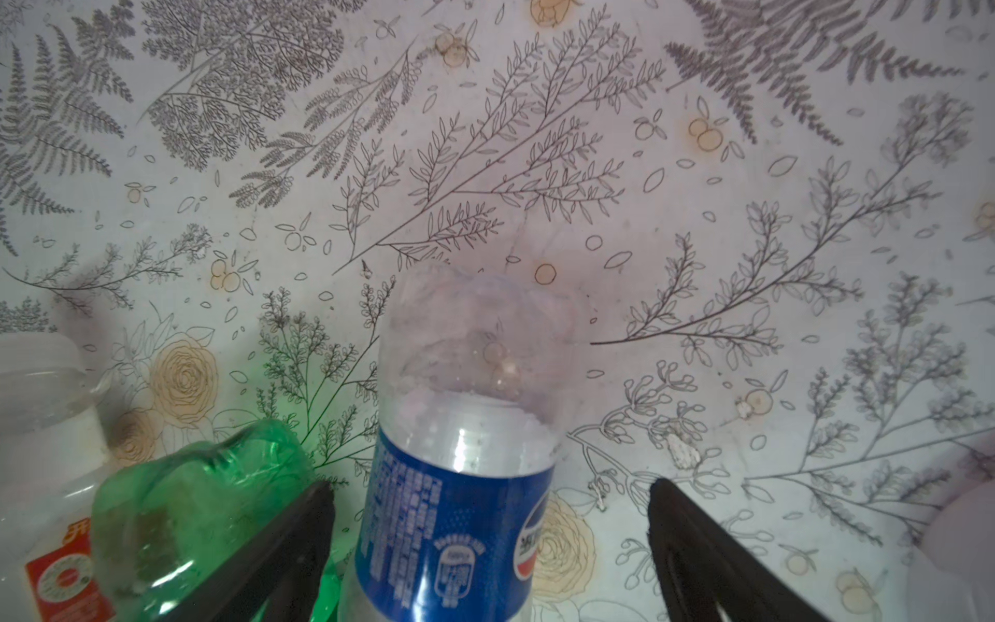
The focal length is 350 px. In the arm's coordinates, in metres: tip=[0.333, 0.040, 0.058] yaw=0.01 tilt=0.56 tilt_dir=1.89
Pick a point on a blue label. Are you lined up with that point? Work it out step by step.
Blue label: at (447, 547)
Where the gripper would land: (487, 502)
Error right in the picture: about -0.008 m
Error up in the picture: about -0.006 m
Picture right, in the arm's axes = (cos(yaw), sin(yaw)) = (cos(0.01), sin(0.01)) = (1.000, 0.010)
Picture up, in the arm's axes = (-sin(yaw), cos(yaw)) = (-0.010, 1.000)
Move = error right * picture right + error up * picture up = -0.008 * (1.000, 0.010) + (-0.006) * (-0.010, 1.000) = (-0.008, -0.006) m
Goal = tip + move = (0.333, 0.040) + (-0.008, -0.006) = (0.325, 0.034) m
Distance to move = sqrt((-0.008)^2 + (-0.006)^2) = 0.010 m
Lined up (within 0.02 m)? 0.010 < 0.02, so yes
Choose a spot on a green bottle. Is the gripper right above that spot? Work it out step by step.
Green bottle: at (181, 508)
Where the gripper would land: (487, 502)
Error right in the picture: about -0.100 m
Error up in the picture: about -0.010 m
Picture right, in the arm's axes = (cos(yaw), sin(yaw)) = (cos(0.01), sin(0.01)) = (1.000, 0.010)
Picture up, in the arm's axes = (-sin(yaw), cos(yaw)) = (-0.010, 1.000)
Move = error right * picture right + error up * picture up = -0.100 * (1.000, 0.010) + (-0.010) * (-0.010, 1.000) = (-0.100, -0.011) m
Goal = tip + move = (0.333, 0.040) + (-0.100, -0.011) = (0.233, 0.029) m
Distance to move = sqrt((-0.100)^2 + (-0.011)^2) = 0.101 m
Lined up (within 0.02 m)? 0.101 >= 0.02, so no
